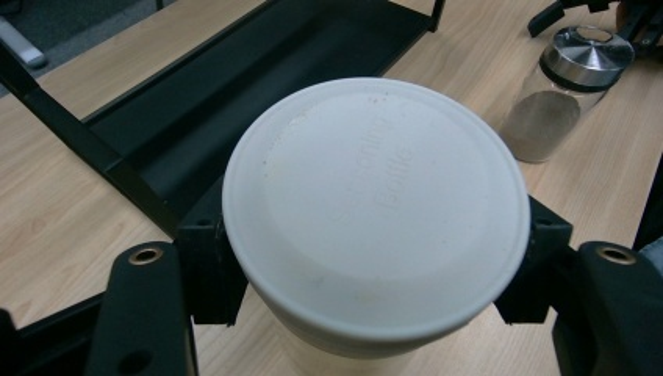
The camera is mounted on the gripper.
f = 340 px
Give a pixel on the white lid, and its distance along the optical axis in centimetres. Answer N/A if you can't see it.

[376, 212], 7.5 centimeters

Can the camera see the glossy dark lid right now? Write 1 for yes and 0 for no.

0

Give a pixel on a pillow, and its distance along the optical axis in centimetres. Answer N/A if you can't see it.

N/A

